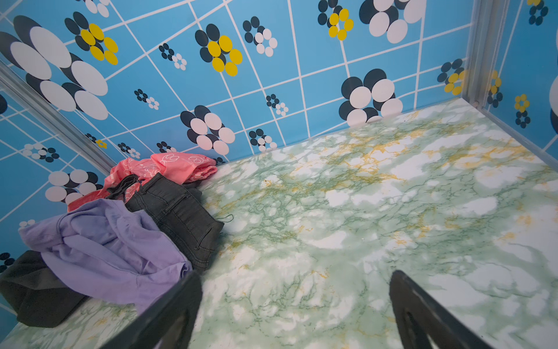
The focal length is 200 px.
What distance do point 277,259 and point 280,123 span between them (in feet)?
1.255

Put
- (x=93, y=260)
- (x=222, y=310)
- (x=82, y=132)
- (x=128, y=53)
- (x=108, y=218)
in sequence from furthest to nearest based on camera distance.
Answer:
(x=82, y=132) > (x=128, y=53) > (x=108, y=218) > (x=93, y=260) > (x=222, y=310)

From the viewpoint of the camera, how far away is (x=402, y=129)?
448 mm

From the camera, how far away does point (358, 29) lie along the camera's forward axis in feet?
1.431

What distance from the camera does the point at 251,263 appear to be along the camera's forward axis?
344 millimetres

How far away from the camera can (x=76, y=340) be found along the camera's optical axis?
369 millimetres

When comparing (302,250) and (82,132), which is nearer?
(302,250)

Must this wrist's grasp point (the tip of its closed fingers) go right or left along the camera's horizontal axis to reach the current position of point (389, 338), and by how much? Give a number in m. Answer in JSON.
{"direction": "right", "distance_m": 0.108}

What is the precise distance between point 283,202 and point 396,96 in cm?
39.0

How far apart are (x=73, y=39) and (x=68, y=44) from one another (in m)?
0.025

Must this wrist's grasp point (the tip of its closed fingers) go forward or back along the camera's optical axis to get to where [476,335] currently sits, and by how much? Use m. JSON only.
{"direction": "back", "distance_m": 0.036}

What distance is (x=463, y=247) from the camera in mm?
250

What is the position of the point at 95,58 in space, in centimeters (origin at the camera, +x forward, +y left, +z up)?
(53.1, 54.2, 28.2)

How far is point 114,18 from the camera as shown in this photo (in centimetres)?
47.0

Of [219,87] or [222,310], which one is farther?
[219,87]

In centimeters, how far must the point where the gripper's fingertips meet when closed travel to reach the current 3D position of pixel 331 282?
21.4

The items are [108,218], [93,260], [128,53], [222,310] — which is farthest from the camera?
[128,53]

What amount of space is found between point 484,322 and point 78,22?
3.011 feet

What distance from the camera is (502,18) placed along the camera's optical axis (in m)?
0.368

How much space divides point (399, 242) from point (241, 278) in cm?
25.7

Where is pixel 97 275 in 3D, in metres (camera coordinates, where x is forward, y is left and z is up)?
(0.342, 0.344, -0.174)

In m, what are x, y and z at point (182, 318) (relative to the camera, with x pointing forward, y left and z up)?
(0.084, 0.048, -0.060)

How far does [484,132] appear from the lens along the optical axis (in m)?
0.362

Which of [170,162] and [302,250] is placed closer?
[302,250]

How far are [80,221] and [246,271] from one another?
0.378 metres

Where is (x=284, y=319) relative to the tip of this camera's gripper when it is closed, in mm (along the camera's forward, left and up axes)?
(171, 12, -141)

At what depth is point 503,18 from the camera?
0.369 metres
